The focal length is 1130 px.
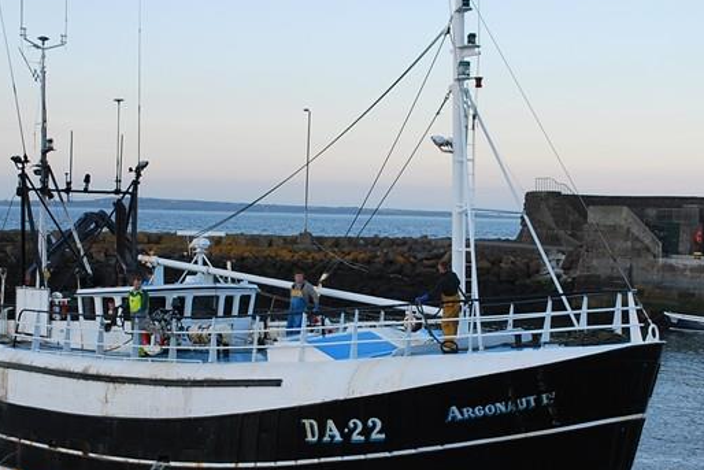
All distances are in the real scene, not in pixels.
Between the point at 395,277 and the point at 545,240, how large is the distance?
10691 millimetres

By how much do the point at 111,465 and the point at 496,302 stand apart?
6.33 m

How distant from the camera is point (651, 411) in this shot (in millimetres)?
26498

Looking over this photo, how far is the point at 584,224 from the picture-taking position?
5359 centimetres

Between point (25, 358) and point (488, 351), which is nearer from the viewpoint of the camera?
point (488, 351)

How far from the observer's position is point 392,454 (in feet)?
46.8

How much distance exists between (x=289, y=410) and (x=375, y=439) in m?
1.25

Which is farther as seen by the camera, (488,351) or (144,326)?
(144,326)

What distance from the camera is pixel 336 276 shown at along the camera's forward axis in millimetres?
51437

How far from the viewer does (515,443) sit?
14.0m

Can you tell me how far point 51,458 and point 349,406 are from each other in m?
5.74

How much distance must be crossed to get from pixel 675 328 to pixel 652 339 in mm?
29015

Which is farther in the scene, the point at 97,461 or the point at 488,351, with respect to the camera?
the point at 97,461

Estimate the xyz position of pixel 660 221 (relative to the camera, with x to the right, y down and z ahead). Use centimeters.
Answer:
(1475, -65, 5418)

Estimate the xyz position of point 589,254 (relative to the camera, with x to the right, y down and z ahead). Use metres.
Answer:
(10.10, 0.82, 48.15)

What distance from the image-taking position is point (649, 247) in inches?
1834

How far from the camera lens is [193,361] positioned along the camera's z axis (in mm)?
16264

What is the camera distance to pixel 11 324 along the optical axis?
20446 mm

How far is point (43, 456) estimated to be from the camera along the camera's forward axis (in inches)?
694

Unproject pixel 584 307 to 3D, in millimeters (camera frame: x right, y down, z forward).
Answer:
(3020, 946, 14725)

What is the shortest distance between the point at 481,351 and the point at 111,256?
128 feet
